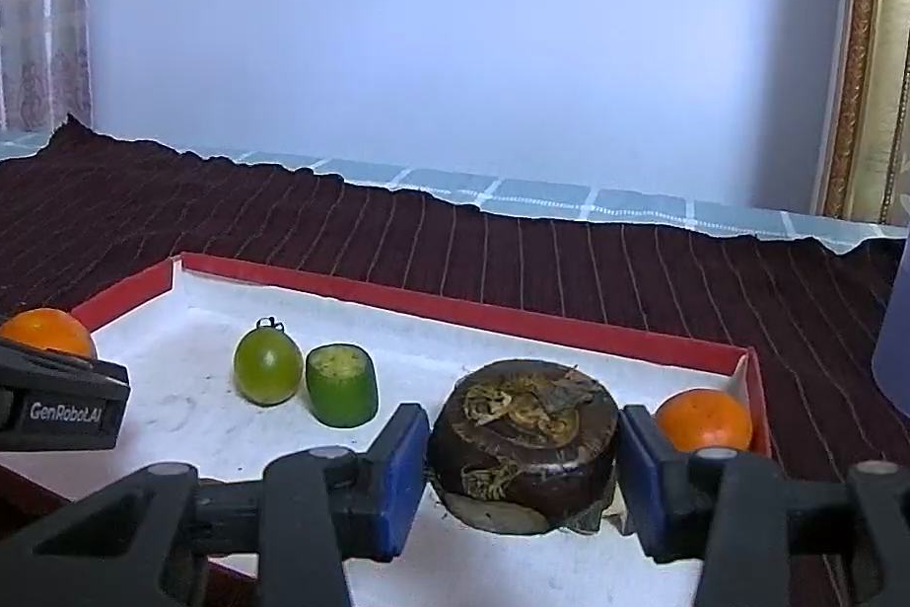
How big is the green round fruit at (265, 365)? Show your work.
Actual span ≈ 3.4 cm
Edges: (241, 339), (293, 395)
Span in the image = √((293 - 241)² + (395 - 339)²) = 76 px
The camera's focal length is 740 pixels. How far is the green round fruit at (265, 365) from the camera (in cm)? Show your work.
Distance from the camera = focal length × actual span / span in the image = 740 × 3.4 / 76 = 33.1 cm
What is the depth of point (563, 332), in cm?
34.7
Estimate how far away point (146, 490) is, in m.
0.079
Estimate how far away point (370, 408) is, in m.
0.311
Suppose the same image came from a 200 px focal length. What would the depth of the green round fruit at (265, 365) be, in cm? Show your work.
Distance from the camera = focal length × actual span / span in the image = 200 × 3.4 / 76 = 8.9 cm
